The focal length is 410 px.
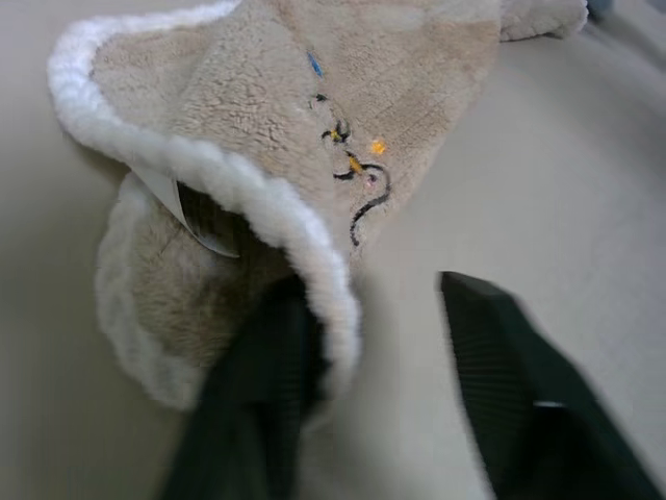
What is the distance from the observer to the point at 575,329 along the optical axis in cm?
15.7

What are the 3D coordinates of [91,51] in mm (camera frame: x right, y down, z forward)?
(-75, -62, 125)

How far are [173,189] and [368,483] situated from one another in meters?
0.085

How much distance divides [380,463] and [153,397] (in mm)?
58

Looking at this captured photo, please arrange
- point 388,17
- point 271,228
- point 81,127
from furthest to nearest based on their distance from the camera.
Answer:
point 388,17
point 81,127
point 271,228

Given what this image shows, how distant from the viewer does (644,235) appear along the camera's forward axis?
207mm

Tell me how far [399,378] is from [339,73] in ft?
0.353

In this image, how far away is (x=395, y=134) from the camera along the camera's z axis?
15.2 centimetres

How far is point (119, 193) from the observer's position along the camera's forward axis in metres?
0.108

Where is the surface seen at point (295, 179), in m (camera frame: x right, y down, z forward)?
(-0.008, -0.015, 0.089)

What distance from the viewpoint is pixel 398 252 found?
0.144 metres

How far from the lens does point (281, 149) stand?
0.091m

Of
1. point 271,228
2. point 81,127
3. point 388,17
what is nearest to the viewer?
point 271,228

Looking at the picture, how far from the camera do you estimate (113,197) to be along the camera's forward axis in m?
0.108

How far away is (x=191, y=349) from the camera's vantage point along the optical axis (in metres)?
0.090

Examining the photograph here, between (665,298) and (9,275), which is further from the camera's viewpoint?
(665,298)

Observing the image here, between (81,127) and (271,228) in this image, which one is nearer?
(271,228)

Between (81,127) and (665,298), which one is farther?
(665,298)

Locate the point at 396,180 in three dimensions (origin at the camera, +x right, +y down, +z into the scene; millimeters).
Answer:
(22, -25, 144)

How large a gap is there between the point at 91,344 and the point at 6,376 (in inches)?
0.70

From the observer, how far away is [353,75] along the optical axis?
152 mm

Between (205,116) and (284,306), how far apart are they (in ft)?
0.166

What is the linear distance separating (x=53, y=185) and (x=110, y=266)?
0.103 feet
